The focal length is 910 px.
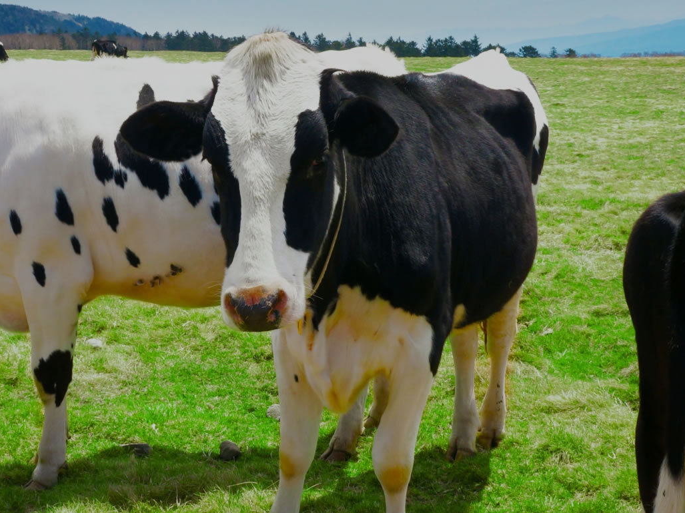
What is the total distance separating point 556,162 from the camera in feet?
60.0

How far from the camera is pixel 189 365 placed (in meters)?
7.89

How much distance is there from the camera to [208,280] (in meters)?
5.54

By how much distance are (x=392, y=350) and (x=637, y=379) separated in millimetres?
3900

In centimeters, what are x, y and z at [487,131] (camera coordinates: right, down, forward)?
(82, -71, 516)

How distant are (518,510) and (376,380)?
1239mm

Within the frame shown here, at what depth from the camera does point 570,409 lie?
6.73m

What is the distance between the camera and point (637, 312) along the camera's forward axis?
3.54m

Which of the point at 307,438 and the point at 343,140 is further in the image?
the point at 307,438

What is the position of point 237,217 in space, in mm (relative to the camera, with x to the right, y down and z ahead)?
(-402, -149, 3444)

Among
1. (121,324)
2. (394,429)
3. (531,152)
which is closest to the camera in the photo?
(394,429)

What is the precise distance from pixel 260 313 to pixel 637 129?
21.9m

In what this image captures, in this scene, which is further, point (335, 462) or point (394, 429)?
point (335, 462)

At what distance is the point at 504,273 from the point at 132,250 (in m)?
2.23

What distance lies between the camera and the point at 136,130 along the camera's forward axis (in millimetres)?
3863

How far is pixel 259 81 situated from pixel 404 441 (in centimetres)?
185

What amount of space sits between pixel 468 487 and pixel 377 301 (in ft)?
6.92

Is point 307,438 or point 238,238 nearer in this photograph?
point 238,238

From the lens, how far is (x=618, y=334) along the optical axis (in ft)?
26.8

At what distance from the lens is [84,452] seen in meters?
6.22

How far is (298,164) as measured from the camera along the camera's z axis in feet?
11.3

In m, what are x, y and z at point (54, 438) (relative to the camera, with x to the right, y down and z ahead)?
(-1.83, 1.16, 5.72)

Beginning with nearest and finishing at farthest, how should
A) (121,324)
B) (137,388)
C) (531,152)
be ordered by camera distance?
(531,152)
(137,388)
(121,324)
